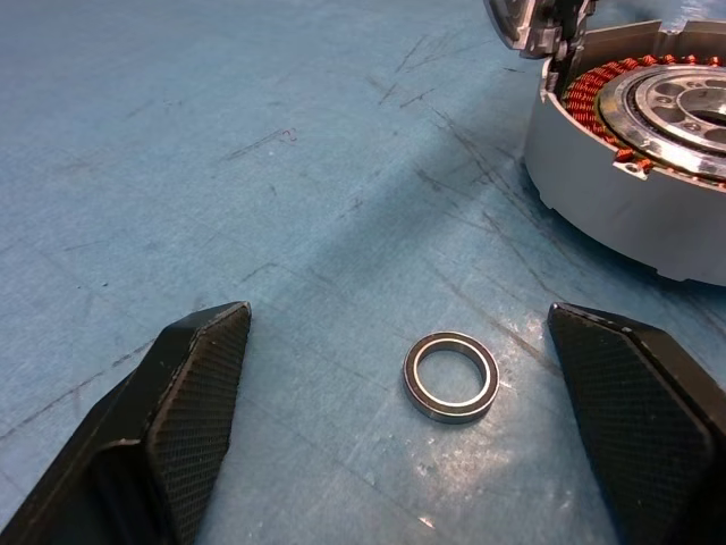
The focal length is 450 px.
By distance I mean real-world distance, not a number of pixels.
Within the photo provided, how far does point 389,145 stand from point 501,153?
0.039 m

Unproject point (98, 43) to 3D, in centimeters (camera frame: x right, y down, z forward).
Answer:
(-13.7, -12.0, 23.2)

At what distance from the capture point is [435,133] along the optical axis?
0.165 metres

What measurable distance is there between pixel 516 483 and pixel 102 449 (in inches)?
2.74

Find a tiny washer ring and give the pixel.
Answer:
(450, 375)

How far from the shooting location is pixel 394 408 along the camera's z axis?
0.311 feet

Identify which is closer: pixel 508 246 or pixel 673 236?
pixel 673 236

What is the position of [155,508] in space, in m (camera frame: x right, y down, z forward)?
(-0.029, 0.033, 0.063)

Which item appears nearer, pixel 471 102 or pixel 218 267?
pixel 218 267

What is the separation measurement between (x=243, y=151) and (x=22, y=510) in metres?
0.131

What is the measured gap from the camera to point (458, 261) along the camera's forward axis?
0.122 metres

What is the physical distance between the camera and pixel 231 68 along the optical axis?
20.8cm

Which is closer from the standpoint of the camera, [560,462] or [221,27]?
[560,462]

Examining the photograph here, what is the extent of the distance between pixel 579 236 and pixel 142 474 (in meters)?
0.119

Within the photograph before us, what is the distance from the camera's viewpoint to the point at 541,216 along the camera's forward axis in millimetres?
133

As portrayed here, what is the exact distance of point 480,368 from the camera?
3.92 inches

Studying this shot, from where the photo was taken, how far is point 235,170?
154 millimetres

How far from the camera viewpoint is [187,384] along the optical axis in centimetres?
7.0
